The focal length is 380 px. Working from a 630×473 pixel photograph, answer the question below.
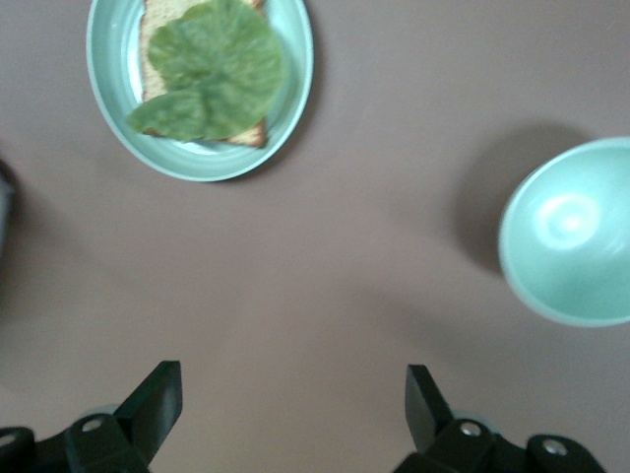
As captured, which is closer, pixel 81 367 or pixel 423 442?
pixel 423 442

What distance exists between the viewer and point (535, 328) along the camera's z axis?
347mm

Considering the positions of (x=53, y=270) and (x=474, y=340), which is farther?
(x=53, y=270)

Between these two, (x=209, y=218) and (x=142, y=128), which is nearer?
(x=142, y=128)

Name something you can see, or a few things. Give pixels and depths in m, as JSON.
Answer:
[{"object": "green bowl", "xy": [576, 232], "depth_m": 0.310}, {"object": "green plate", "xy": [296, 99], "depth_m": 0.313}]

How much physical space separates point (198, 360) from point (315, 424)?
0.482 feet

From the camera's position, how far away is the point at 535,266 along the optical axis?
308mm

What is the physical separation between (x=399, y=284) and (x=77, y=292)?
35.6cm

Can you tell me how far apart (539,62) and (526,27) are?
0.029 meters

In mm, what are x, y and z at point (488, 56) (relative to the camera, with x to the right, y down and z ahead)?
(135, -145, 299)

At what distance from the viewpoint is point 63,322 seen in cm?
44.3

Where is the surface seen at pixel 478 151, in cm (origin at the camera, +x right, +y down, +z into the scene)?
(13.4, -7.5, 31.7)

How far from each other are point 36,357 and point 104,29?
1.275 feet

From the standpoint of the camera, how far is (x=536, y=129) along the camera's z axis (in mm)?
306

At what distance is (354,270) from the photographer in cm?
36.2

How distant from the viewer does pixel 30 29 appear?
0.359 meters

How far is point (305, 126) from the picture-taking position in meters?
0.337

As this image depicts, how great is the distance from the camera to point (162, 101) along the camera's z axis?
0.309 metres
